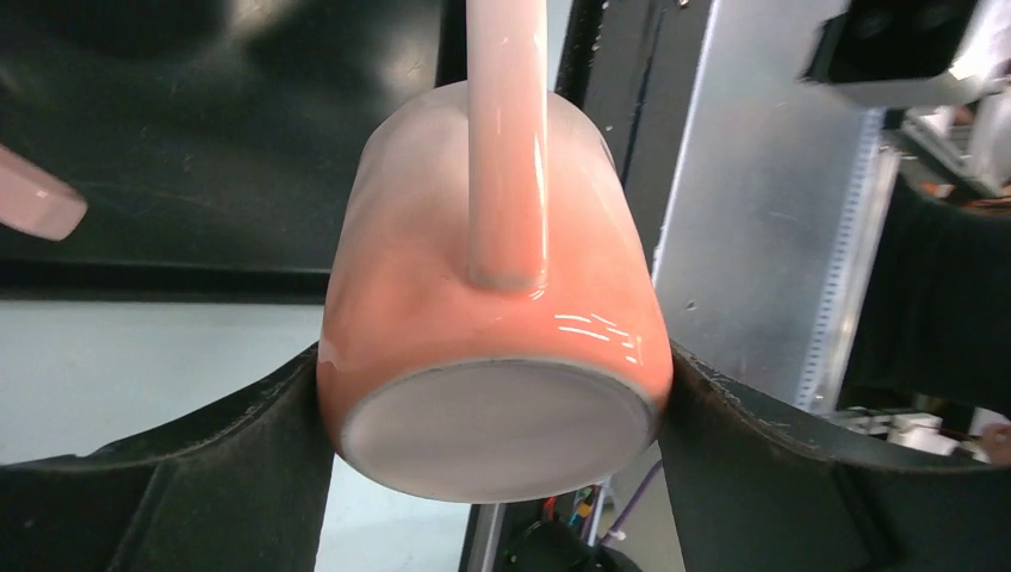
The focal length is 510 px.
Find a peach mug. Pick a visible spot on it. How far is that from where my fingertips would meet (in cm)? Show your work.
Where the fingertips would meet: at (503, 352), depth ~ 14.9 cm
Peach mug: at (492, 372), depth ~ 9.5 cm
Ahead = object depth - fingertip depth = 9.5 - 14.9 = -5.4 cm
Right of the fingertips ~ -0.1 cm
Down from the fingertips ~ -0.3 cm
Total distance = sqrt(ahead**2 + right**2 + down**2) = sqrt((-5.4)**2 + (-0.1)**2 + (-0.3)**2) = 5.4 cm
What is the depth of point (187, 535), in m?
0.068
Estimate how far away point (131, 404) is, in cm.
26.7
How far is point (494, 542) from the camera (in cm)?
42.1
